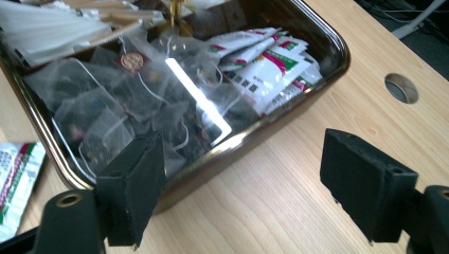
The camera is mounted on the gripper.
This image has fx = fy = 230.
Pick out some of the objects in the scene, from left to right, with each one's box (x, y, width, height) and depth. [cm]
brown plastic tray: [0, 0, 351, 212]; 23.3 cm
clear tea bag: [24, 58, 94, 54]; 15.4 cm
clear tea bag: [54, 87, 71, 63]; 14.7 cm
clear tea bag: [78, 108, 56, 69]; 14.7 cm
clear tea bag: [89, 47, 29, 21]; 17.2 cm
clear tea bag: [108, 32, 62, 91]; 15.9 cm
clear tea bag: [150, 30, 69, 40]; 18.4 cm
clear tea bag: [152, 102, 38, 75]; 15.8 cm
clear tea bag: [175, 110, 38, 55]; 16.2 cm
clear tea bag: [196, 83, 63, 58]; 16.9 cm

